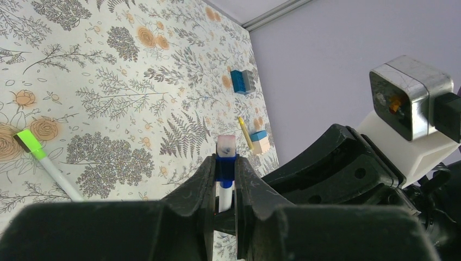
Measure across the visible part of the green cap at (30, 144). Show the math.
Actual size ≈ 3.4 cm
Edges: (20, 131), (41, 158)
Size in pixels = √((41 − 20)² + (158 − 131)²) = 34 px
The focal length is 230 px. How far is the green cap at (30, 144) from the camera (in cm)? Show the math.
Depth = focal length × actual size ÷ size in pixels = 230 × 3.4 ÷ 34 = 23.0 cm
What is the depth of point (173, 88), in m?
0.470
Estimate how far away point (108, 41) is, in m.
0.370
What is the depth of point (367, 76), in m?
0.709
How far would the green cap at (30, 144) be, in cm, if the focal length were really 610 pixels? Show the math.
Depth = focal length × actual size ÷ size in pixels = 610 × 3.4 ÷ 34 = 61.0 cm
